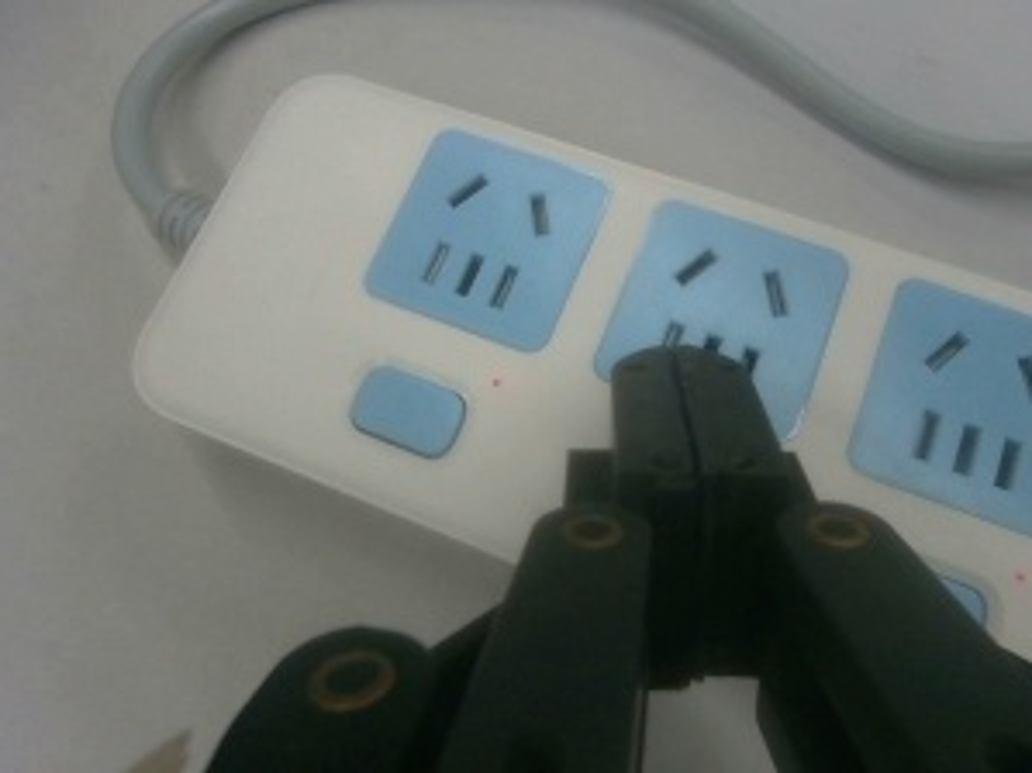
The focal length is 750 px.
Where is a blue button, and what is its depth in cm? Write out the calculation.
Location: (405, 405)
Opposite edges: (361, 392), (457, 431)
Apparent span = √((457 - 361)² + (431 - 392)²) = 104 px
Physical span ≈ 1.7 cm
Distance = focal length × physical span / apparent span = 750 × 1.7 / 104 = 12.3 cm
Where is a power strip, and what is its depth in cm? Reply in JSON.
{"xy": [436, 260], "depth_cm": 12.8}
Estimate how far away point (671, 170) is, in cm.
16.3
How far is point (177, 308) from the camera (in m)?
0.127
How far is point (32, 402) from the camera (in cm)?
15.5
